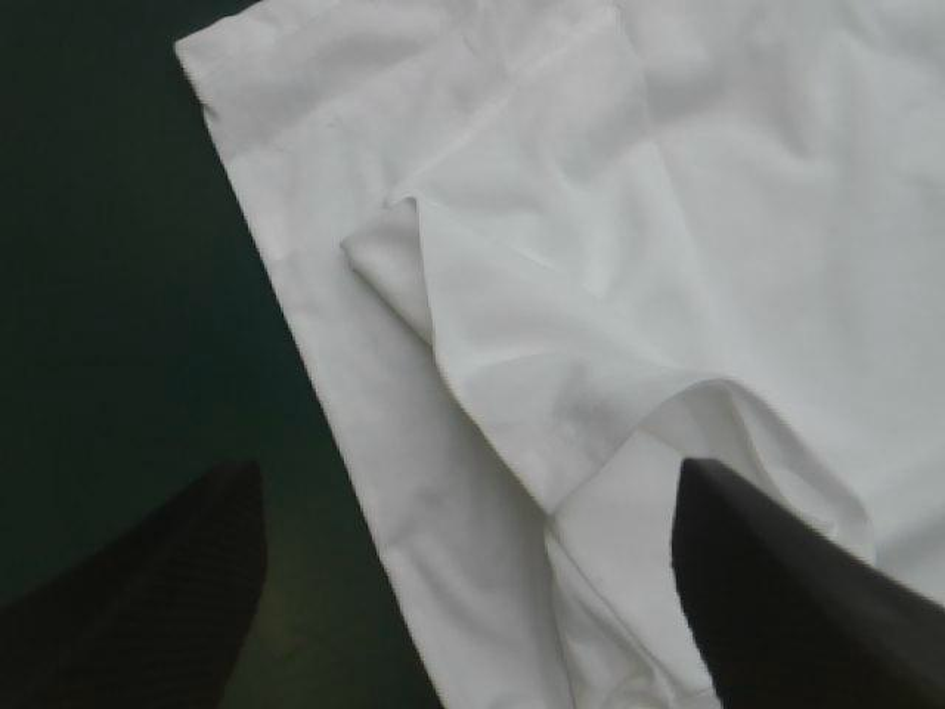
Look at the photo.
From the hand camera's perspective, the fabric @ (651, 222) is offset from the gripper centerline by 8 mm up.
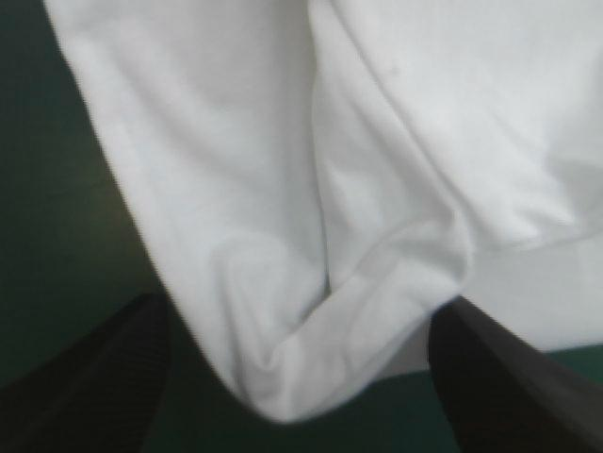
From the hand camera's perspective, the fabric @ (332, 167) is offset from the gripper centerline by 40 mm up.
